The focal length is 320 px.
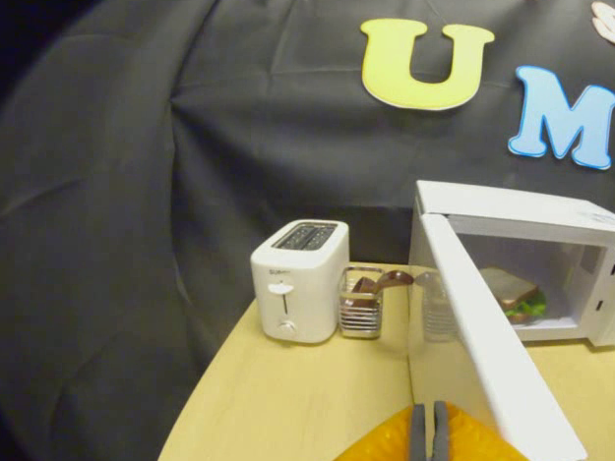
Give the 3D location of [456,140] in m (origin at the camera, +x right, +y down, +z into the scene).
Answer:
(0.344, -0.265, 0.686)

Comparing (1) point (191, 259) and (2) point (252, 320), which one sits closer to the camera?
(2) point (252, 320)

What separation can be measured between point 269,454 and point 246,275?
0.62 meters

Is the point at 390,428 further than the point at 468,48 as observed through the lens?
No

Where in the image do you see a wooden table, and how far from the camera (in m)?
(267,417), 0.357 m

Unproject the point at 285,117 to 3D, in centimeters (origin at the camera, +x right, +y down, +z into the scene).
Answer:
(-7.4, -31.2, 73.8)

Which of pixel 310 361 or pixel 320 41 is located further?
pixel 320 41

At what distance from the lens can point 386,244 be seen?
0.79 metres

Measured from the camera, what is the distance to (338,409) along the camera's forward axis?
0.36m

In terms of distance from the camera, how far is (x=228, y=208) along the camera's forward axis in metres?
0.83

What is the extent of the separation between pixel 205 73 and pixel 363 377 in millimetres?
893

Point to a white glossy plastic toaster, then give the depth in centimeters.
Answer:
[299,280], 47.3 centimeters

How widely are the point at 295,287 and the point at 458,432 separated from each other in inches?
15.63

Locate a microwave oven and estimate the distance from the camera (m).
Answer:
(581, 251), 0.418 m

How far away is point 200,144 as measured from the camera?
78.8 cm

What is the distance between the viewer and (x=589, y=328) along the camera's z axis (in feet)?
1.24

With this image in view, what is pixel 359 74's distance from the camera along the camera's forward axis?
68.7 centimetres

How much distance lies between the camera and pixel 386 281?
460mm

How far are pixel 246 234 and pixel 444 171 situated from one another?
54.4 cm

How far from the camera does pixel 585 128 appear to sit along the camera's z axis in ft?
1.94
